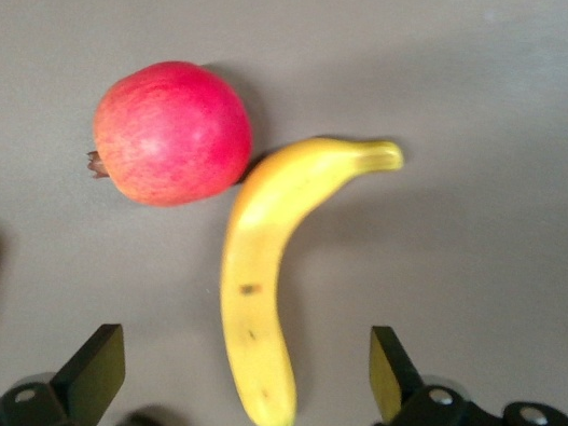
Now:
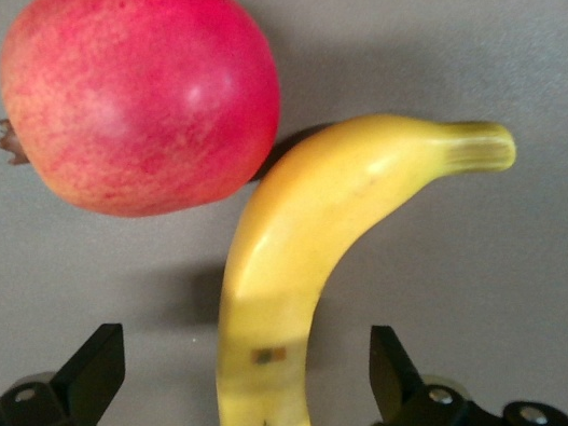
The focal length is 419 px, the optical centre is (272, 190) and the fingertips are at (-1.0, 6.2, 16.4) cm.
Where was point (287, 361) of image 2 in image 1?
[263, 293]
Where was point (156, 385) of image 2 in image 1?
[184, 323]
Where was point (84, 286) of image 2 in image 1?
[134, 255]
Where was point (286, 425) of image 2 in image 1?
[264, 335]
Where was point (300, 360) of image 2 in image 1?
[271, 292]
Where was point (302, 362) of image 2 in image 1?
[273, 294]
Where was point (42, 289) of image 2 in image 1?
[105, 257]
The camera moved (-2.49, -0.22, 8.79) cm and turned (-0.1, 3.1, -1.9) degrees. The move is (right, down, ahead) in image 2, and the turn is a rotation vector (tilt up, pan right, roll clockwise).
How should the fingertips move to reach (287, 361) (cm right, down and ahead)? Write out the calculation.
Same point in image 1: (263, 293)
Lens distortion: small
Corrected for the turn = (263, 293) rotated by (0.1, -3.1, 1.9) degrees = (237, 292)
Disparity in y = 292 − 361 = -69 px
Pixels from centre = 292 − 190 = 102 px
Depth = (focal length × move down − pixels from centre × move ahead) / disparity = (419 × (-0.22) − 102 × 8.79) / (-69) = (-92.18 − 896.58) / (-69) = -988.76 / (-69) = 14.3 cm
Right of the camera = (x − centre x) × depth / focal length = (287 − 272) × 14.3 / 419 = 0.5 cm
Down from the camera = (y − centre y) × depth / focal length = (361 − 190) × 14.3 / 419 = 5.8 cm
Offset = (right, down, depth) − fingertips = (0.5, 5.8, 14.3) − (-1.0, 6.2, 16.4) = (1.5, -0.4, -2.1) cm
Would closing now pinch that exact spot? yes
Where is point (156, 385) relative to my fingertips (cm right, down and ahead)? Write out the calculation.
Same point in image 1: (184, 323)
Lens distortion: small
Corrected for the turn = (184, 323) rotated by (0.1, -3.1, 1.9) degrees = (156, 321)
Disparity in y = 321 − 385 = -64 px
Pixels from centre = 321 − 190 = 131 px
Depth = (focal length × move down − pixels from centre × move ahead) / disparity = (419 × (-0.22) − 131 × 8.79) / (-64) = (-92.18 − 1151.49) / (-64) = -1243.67 / (-64) = 19.4 cm
Right of the camera = (x − centre x) × depth / focal length = (156 − 272) × 19.4 / 419 = -5.4 cm
Down from the camera = (y − centre y) × depth / focal length = (385 − 190) × 19.4 / 419 = 9.0 cm
Offset = (right, down, depth) − fingertips = (-5.4, 9.0, 19.4) − (-1.0, 6.2, 16.4) = (-4.4, 2.8, 3.0) cm
Would closing now pinch that exact spot? no
